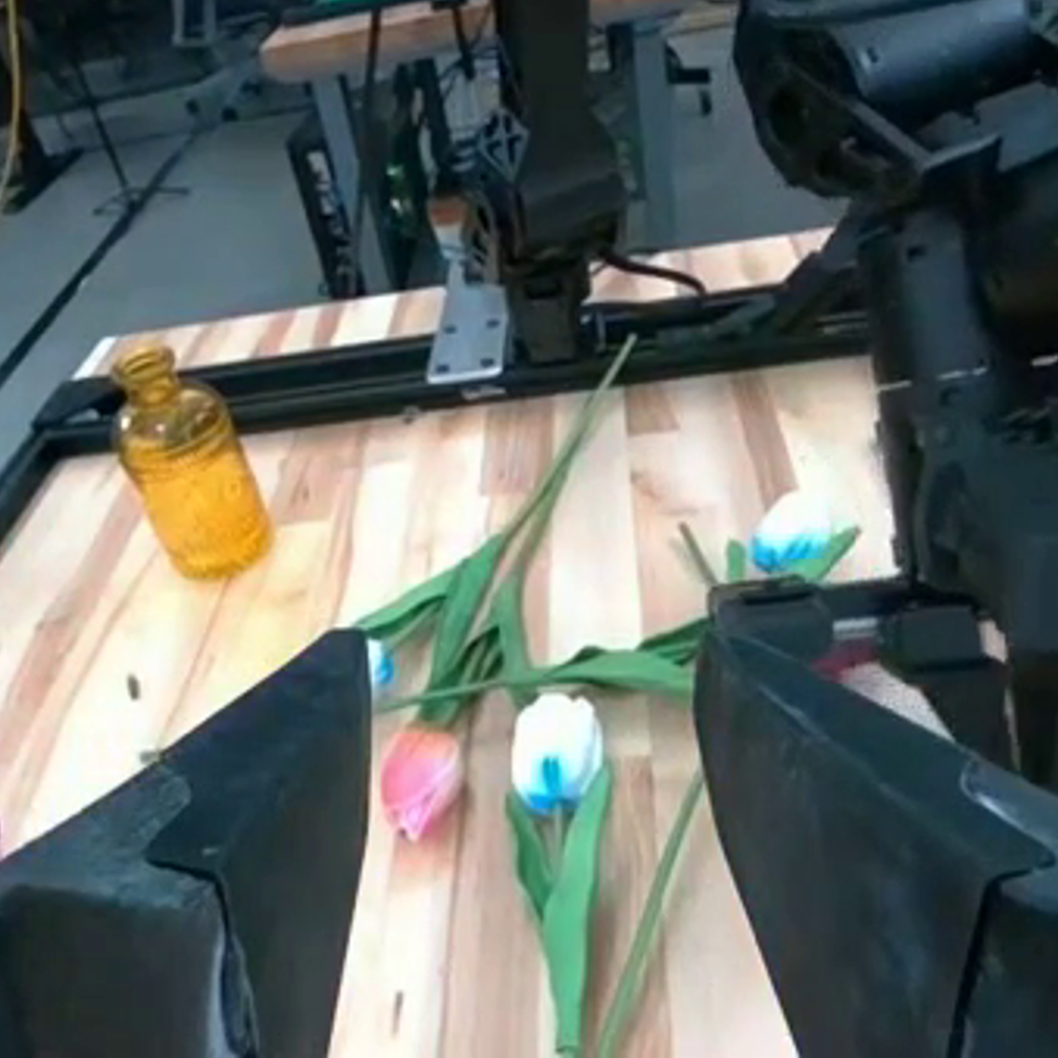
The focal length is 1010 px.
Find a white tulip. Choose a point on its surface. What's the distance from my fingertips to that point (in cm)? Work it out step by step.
Where the fingertips would meet: at (535, 683), depth ≈ 11.0 cm
White tulip: at (560, 734), depth ≈ 39.7 cm
Forward = object depth − fingertip depth = 39.7 − 11.0 = 28.7 cm
Right of the fingertips ≈ 3.7 cm
Down from the fingertips ≈ 7.1 cm
Straight-line distance = √(forward² + right² + down²) = √(28.7² + 3.7² + 7.1²) = 29.8 cm
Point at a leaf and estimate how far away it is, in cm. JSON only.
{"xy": [572, 900], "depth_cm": 35.5}
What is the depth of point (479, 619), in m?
0.50
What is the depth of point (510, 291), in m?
0.63
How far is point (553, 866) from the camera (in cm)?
38.3
